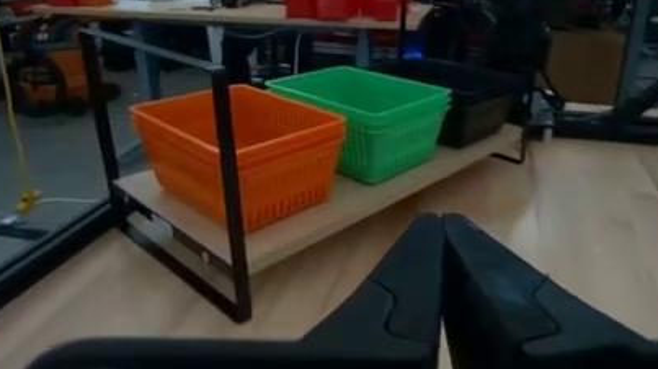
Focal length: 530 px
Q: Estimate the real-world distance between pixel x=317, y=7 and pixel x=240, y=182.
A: Straight line: 200.6 cm.
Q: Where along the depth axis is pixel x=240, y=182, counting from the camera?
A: Close to 37.1 cm.
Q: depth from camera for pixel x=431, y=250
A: The depth is 8.5 cm.
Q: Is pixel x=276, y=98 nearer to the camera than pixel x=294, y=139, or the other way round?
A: Pixel x=294, y=139.
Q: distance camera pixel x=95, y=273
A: I'd say 45.0 cm.
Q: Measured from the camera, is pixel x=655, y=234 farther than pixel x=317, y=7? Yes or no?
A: no
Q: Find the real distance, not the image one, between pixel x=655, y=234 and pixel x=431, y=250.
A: approx 47.9 cm
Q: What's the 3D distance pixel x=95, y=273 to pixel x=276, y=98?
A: That's roughly 20.4 cm.
